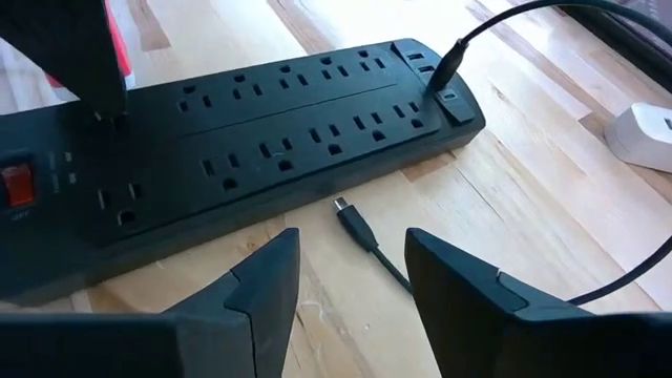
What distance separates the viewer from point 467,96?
24.5 cm

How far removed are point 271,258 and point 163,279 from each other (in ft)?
0.41

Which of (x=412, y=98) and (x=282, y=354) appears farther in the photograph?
(x=412, y=98)

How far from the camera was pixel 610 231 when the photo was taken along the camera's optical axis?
0.822ft

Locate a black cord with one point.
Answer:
[446,63]

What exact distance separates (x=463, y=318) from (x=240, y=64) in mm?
253

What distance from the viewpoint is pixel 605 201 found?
0.27m

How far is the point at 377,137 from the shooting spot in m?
0.22

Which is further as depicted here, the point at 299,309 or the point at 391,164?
the point at 391,164

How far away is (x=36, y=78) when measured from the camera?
0.23 metres

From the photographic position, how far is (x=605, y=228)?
9.89 inches

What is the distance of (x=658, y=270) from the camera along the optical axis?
240 millimetres

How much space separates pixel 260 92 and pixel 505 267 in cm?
19.2

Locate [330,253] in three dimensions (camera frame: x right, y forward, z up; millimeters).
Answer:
(-2, 201, -38)

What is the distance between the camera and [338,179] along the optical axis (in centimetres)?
20.2

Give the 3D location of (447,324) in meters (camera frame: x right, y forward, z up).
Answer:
(0.027, 0.079, -0.032)

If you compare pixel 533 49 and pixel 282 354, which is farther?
pixel 533 49

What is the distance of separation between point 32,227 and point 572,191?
34.0 centimetres
